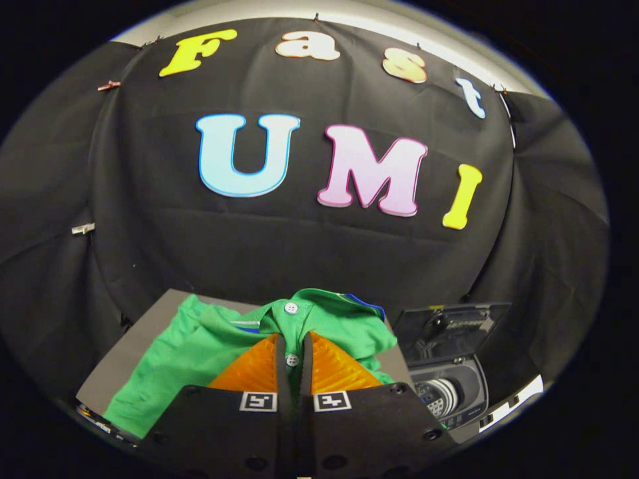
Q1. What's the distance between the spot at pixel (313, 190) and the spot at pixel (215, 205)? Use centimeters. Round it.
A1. approximately 33 cm

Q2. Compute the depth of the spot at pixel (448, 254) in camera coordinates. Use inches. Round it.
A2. approximately 34 in

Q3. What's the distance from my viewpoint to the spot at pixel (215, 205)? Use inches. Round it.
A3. approximately 25 in

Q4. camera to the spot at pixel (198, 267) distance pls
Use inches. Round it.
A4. approximately 28 in

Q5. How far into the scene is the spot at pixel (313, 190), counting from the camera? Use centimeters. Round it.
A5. approximately 71 cm

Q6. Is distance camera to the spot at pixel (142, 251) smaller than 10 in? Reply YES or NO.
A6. NO

